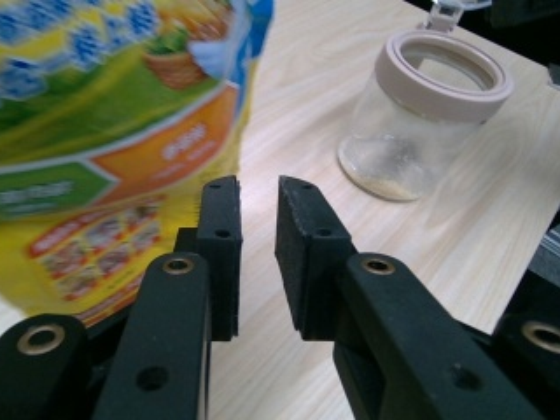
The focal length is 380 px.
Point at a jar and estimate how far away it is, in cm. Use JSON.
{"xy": [440, 86], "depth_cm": 21.5}
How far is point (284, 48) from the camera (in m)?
0.405
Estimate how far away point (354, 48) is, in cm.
42.4
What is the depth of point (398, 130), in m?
0.243
